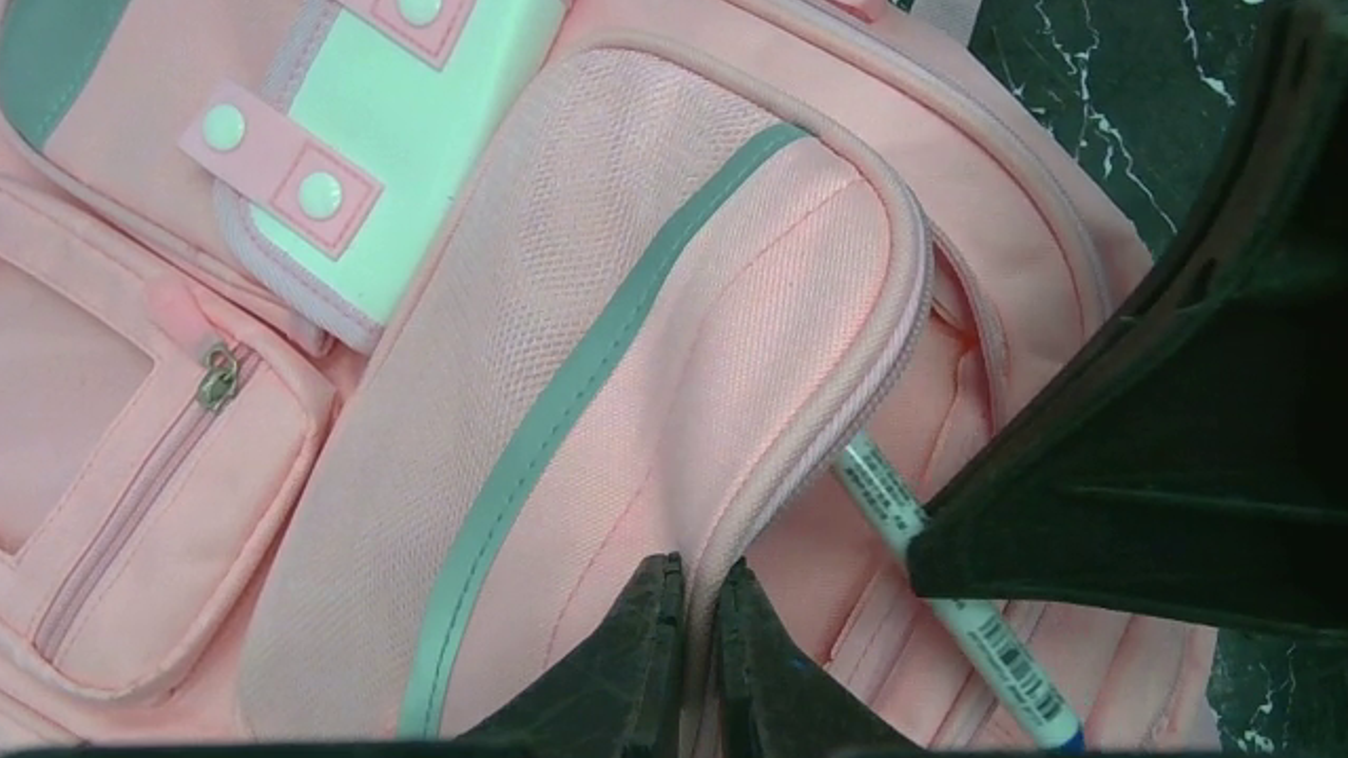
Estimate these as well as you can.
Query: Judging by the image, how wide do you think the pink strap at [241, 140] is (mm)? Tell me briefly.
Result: The real-world width of the pink strap at [241, 140] is close to 24 millimetres.
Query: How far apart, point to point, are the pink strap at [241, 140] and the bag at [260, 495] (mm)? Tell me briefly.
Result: The distance from the pink strap at [241, 140] to the bag at [260, 495] is 99 millimetres.
